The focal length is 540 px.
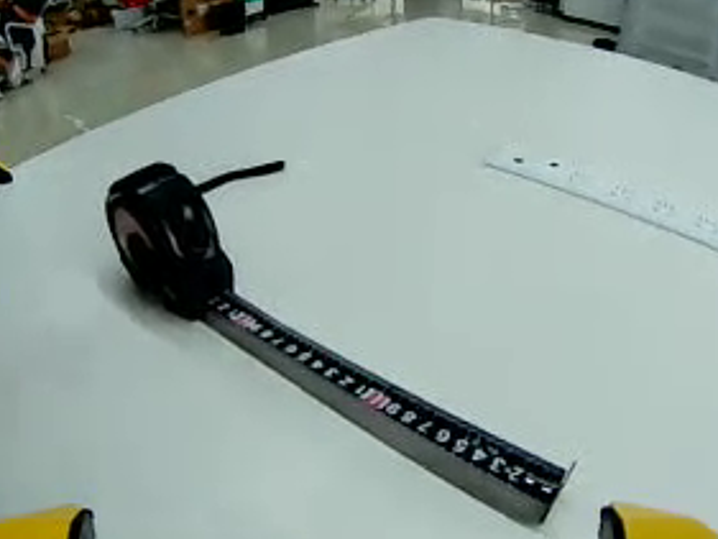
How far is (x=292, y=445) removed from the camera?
255 mm

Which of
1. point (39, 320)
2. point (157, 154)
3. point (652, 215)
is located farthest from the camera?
point (157, 154)

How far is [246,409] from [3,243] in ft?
1.014

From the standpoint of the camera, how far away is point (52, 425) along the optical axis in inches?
10.19

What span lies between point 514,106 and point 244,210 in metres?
0.369

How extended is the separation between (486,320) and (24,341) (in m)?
0.304

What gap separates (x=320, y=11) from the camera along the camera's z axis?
15.247 feet

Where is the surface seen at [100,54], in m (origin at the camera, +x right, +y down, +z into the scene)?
(-2.187, -1.818, 3.957)

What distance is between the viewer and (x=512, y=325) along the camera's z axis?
0.317 metres

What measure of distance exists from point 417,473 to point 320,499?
47 millimetres

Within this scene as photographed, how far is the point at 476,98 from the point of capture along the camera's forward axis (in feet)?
2.098

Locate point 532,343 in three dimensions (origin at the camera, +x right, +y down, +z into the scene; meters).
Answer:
(0.102, 0.044, 0.305)

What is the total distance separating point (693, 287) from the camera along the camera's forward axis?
338 mm

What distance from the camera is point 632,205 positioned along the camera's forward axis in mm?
426

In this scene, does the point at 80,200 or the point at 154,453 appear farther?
the point at 80,200

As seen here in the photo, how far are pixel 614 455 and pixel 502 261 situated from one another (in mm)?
166

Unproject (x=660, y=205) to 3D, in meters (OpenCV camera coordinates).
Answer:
(0.270, -0.056, 0.428)

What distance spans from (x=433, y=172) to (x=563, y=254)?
0.153 m

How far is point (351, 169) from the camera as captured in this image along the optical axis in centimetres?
48.7

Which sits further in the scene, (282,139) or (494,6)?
(494,6)

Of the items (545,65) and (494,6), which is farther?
(494,6)

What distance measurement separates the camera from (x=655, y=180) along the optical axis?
468mm

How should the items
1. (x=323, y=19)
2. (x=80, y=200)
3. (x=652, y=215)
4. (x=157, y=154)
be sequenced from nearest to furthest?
(x=652, y=215)
(x=80, y=200)
(x=157, y=154)
(x=323, y=19)
